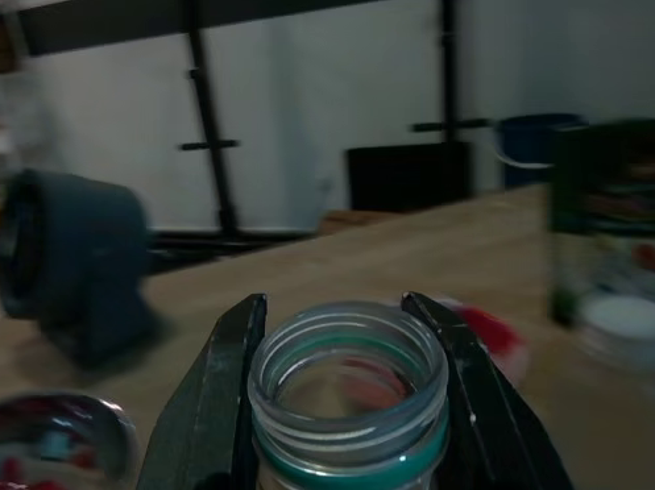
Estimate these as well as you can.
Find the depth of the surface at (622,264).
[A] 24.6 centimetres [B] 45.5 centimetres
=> [B] 45.5 centimetres
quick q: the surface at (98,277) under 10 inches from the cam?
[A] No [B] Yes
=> [A] No
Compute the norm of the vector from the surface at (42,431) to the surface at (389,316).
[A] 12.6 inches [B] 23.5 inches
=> [A] 12.6 inches
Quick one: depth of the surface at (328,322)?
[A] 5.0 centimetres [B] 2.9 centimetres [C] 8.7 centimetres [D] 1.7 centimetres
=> [C] 8.7 centimetres
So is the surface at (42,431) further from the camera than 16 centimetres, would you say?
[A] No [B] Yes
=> [B] Yes
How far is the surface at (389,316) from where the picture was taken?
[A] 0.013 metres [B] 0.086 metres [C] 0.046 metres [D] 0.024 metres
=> [B] 0.086 metres
